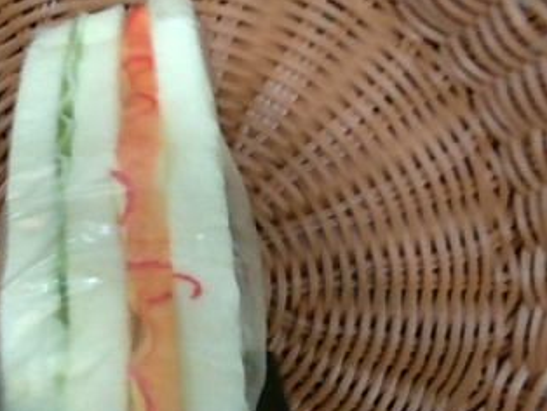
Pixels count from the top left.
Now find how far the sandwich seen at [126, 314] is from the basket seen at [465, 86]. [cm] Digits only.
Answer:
12.6
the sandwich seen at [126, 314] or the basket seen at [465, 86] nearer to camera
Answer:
sandwich
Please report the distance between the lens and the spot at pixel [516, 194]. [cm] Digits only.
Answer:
20.9
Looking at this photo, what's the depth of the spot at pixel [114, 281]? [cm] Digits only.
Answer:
13.5
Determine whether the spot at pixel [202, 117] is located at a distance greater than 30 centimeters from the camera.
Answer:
No
